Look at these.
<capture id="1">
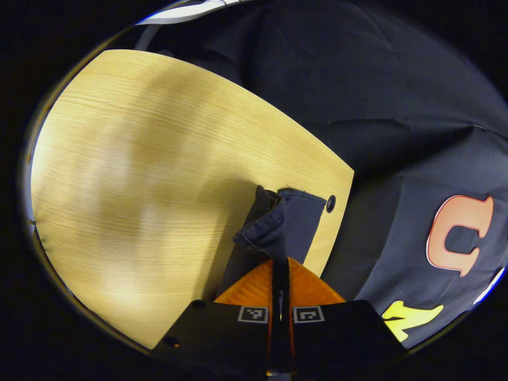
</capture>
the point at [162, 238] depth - 17.1 centimetres
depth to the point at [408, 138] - 33.2 centimetres
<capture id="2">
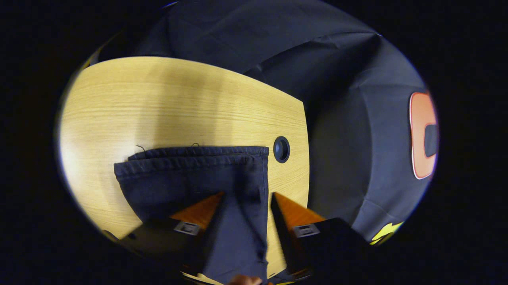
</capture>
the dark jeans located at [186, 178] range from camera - 11.3 centimetres
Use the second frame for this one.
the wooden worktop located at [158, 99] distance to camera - 9.8 centimetres
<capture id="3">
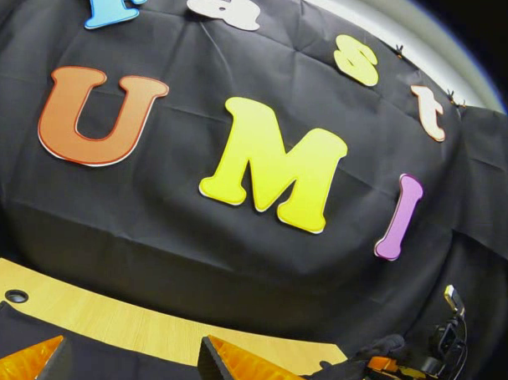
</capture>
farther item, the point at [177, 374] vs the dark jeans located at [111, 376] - the point at [177, 374]
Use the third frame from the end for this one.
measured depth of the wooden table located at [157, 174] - 15.9 centimetres
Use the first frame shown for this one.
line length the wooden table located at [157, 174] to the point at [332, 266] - 55.6 centimetres
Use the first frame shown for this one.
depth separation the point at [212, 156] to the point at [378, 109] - 17.9 centimetres
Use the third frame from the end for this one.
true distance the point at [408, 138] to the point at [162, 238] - 65.1 centimetres
